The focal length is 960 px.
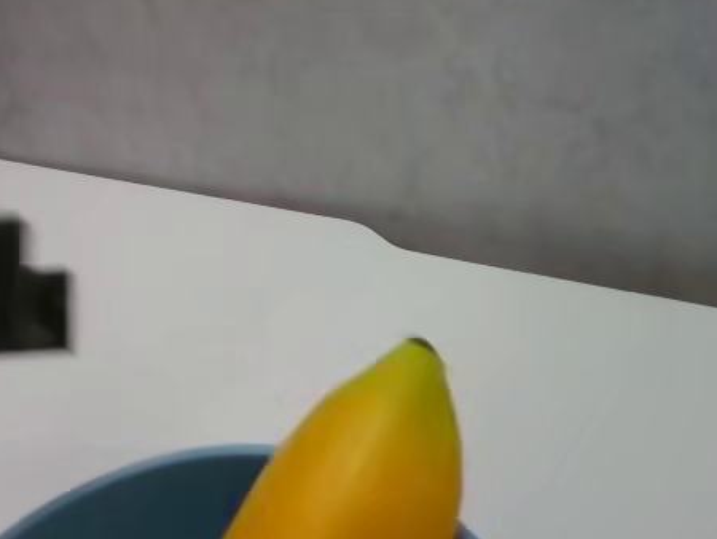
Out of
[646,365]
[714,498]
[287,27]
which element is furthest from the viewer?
[287,27]

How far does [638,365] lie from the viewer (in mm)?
514

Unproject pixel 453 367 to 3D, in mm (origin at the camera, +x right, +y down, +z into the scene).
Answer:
(51, 53, 525)

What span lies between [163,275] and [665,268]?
1.058 ft

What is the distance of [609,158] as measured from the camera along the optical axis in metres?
0.57

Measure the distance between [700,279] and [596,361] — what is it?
115 mm

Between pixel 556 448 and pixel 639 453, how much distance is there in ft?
0.12

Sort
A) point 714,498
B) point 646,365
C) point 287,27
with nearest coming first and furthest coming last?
point 714,498 < point 646,365 < point 287,27

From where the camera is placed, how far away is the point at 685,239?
0.58 metres

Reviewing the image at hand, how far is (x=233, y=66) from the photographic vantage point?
66.8 centimetres

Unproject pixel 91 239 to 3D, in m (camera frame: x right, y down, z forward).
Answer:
(-0.195, -0.022, 0.701)

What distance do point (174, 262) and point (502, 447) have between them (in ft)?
0.95

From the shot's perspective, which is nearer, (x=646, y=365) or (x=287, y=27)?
(x=646, y=365)

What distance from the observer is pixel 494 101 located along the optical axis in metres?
0.59

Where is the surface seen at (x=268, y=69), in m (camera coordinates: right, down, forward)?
(-0.061, -0.136, 0.656)

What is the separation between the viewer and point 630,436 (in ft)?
1.52

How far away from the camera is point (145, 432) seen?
0.50 m

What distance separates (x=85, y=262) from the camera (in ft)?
2.20

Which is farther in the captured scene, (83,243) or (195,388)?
(83,243)

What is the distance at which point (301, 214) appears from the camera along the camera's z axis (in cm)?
70.9

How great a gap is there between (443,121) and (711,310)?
196 mm

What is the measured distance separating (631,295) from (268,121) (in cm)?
27.6

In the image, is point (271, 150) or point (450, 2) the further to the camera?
point (271, 150)
